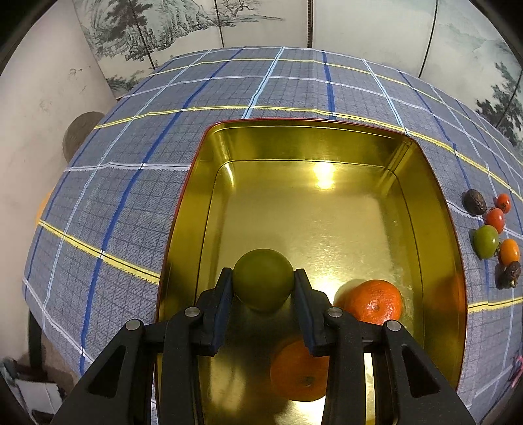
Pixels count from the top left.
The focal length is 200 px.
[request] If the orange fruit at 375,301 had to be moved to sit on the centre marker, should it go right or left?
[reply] left
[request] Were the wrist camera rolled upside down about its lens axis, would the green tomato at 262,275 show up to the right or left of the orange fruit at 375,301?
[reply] right
